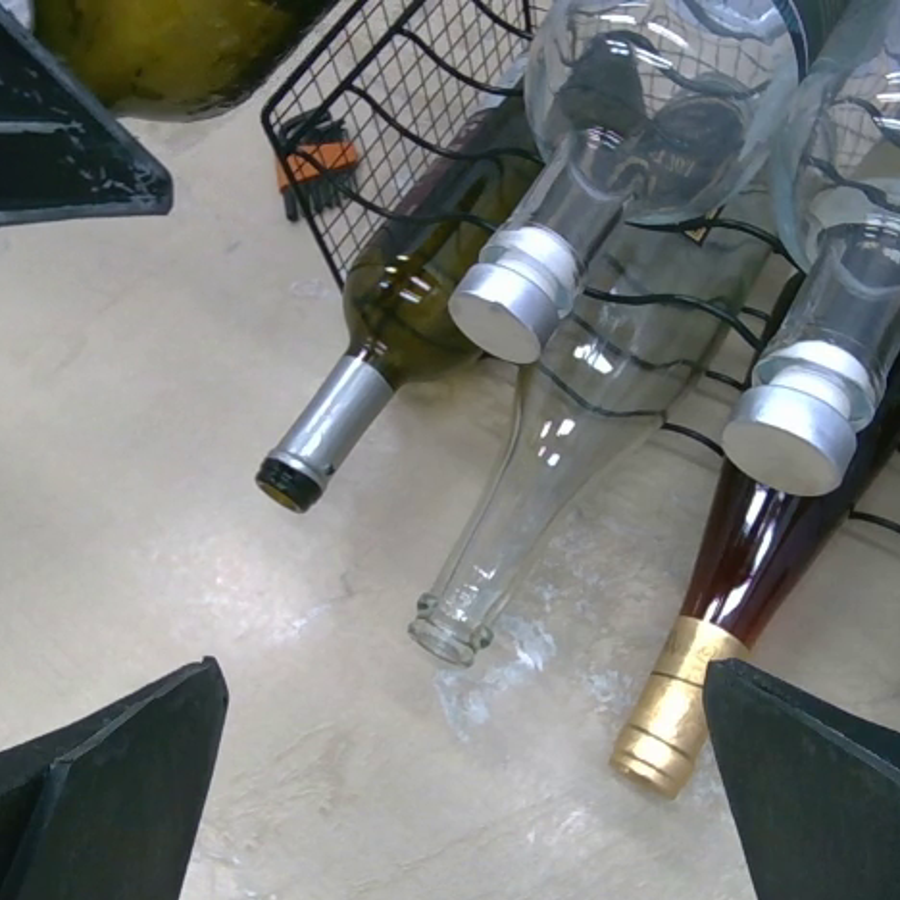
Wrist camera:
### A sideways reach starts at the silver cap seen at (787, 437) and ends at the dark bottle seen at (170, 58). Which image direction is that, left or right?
left

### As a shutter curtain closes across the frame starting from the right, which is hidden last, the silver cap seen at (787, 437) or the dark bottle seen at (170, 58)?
the dark bottle

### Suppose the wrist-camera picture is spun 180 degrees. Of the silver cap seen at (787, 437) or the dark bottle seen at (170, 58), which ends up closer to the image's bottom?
the dark bottle

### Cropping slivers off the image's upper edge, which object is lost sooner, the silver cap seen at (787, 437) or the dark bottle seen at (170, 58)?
the dark bottle

